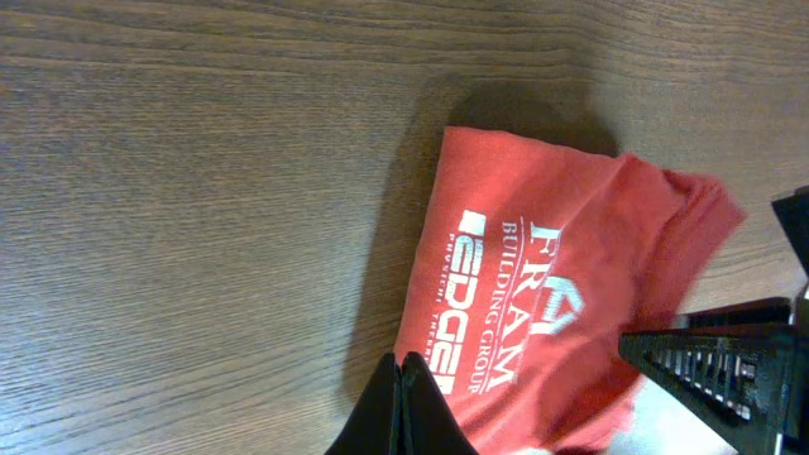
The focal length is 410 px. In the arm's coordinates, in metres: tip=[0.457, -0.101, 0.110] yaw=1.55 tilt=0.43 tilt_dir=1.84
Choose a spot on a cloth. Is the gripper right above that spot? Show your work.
Cloth: pixel (571, 235)
Where the gripper would land: (305, 221)
Gap right in the image ≈ 0.153 m
Gap up in the image ≈ -0.021 m
Image right, in the arm's axes = (cos(yaw), sin(yaw)) = (cos(1.55), sin(1.55)) = (0.021, 1.000)
Image up, in the arm's axes = (-sin(yaw), cos(yaw)) = (-1.000, 0.021)
Move = gap right · image right + gap up · image up = 0.153 · (0.021, 1.000) + (-0.021) · (-1.000, 0.021) = (0.024, 0.153) m
New position = tip + move = (0.457, -0.101) + (0.024, 0.153) = (0.481, 0.052) m
Distance to move = √(0.024² + 0.153²) = 0.155 m
Lined up (within 0.02 m)? 0.155 ≥ 0.02, so no
